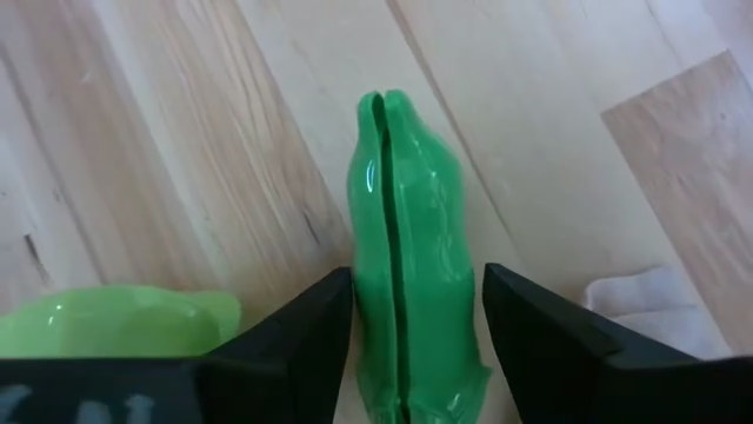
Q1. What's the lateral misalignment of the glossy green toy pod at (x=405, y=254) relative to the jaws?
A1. left 4 mm

